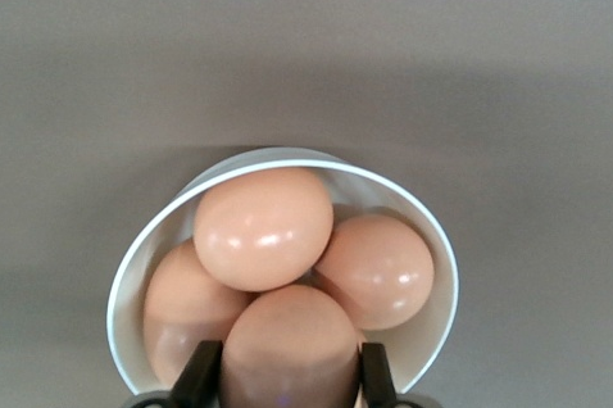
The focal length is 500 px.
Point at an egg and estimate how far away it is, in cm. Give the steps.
Location: (264, 222)
Edge pixels: (197, 247), (332, 213)
Size in pixels = √((332 − 197)² + (247 − 213)²) = 139 px
Physical size ≈ 4.4 cm
Depth = focal length × physical size / size in pixels = 500 × 4.4 / 139 = 15.8 cm
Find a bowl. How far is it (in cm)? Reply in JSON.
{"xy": [358, 190], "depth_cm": 18.3}
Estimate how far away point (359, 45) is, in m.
0.18
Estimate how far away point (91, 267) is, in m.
0.19
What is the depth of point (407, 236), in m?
0.17
